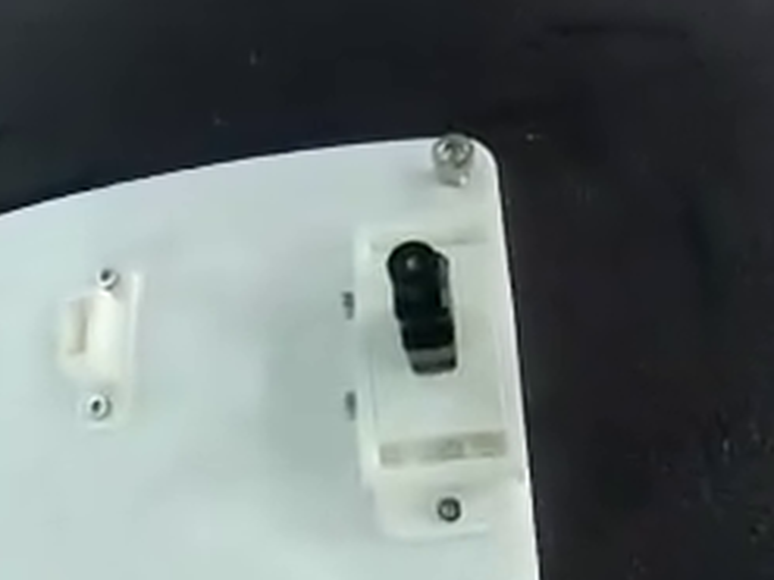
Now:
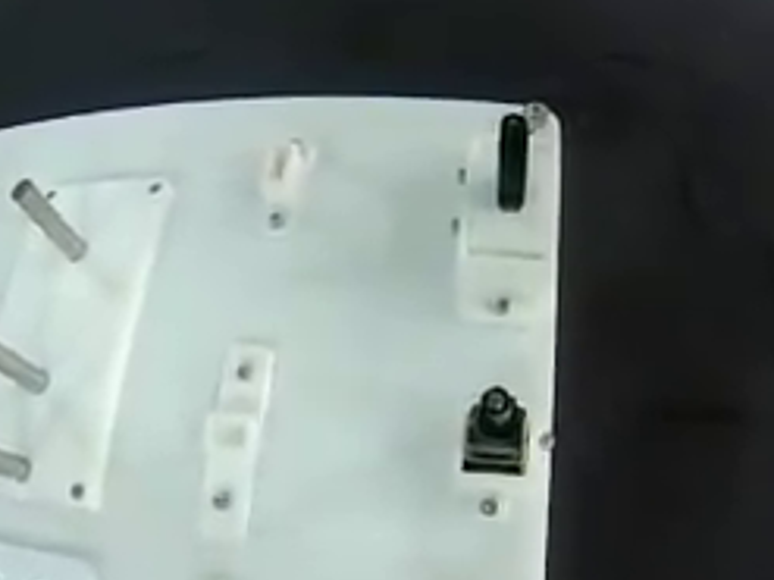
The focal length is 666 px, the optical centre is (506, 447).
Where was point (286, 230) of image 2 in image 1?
[117, 418]
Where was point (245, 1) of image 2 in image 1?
[50, 47]
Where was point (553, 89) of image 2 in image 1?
[478, 98]
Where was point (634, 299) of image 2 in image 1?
[647, 437]
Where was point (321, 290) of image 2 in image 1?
[180, 512]
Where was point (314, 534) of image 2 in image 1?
out of view
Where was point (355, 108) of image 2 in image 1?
[188, 188]
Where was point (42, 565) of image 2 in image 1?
out of view
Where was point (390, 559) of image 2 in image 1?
out of view
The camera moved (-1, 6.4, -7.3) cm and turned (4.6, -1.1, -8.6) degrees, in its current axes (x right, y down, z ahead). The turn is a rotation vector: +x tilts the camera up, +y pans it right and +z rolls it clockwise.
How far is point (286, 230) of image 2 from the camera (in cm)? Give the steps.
Same point in image 1: (117, 418)
Lens distortion: too large to triangulate
Estimated depth ~ 20.7 cm
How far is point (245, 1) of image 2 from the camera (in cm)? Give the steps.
Same point in image 1: (50, 47)
Lens distortion: too large to triangulate
Estimated depth ~ 24.6 cm
